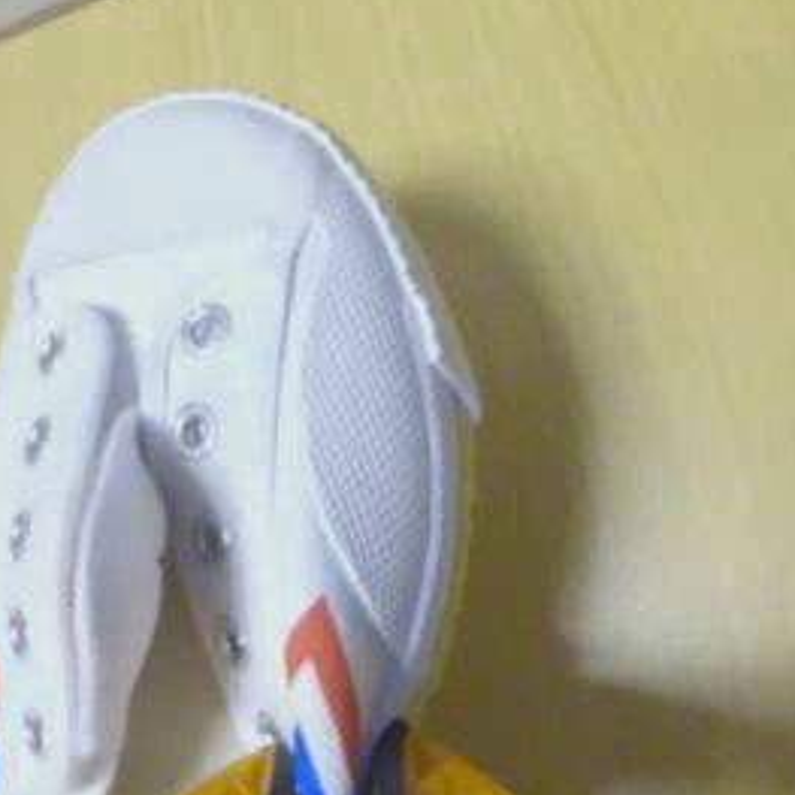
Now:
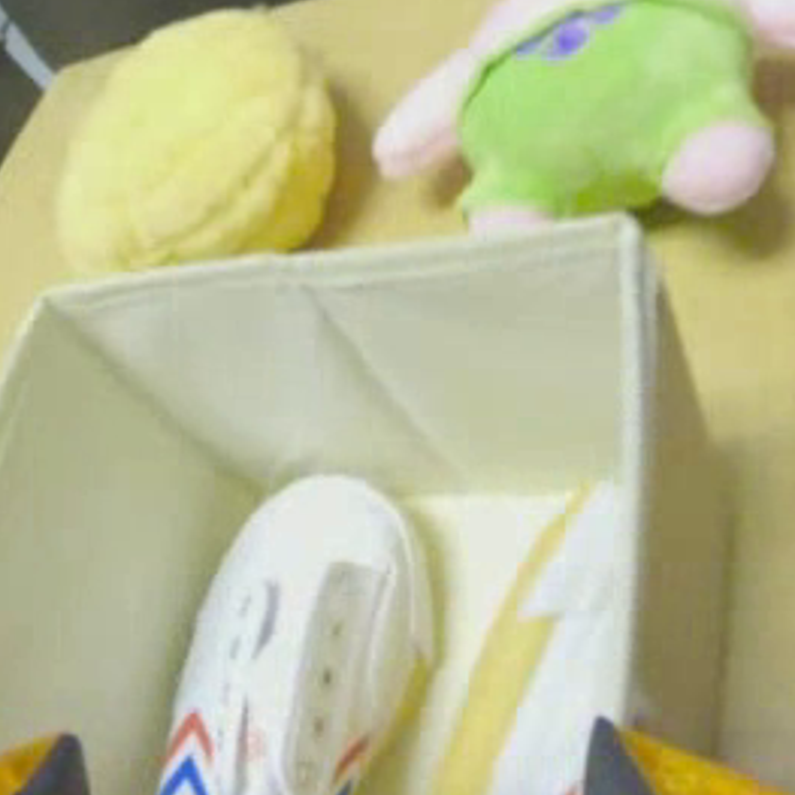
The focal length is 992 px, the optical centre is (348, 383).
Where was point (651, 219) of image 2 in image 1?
out of view
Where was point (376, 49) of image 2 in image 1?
out of view
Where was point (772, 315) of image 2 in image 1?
out of view
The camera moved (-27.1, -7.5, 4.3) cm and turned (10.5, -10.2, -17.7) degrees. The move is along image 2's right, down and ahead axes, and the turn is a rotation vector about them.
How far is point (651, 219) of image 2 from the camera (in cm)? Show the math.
Match in image 1: out of view, so can't triangulate
Estimated depth: about 43.1 cm
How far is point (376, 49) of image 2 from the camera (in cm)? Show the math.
Match in image 1: out of view, so can't triangulate
Estimated depth: about 61.5 cm
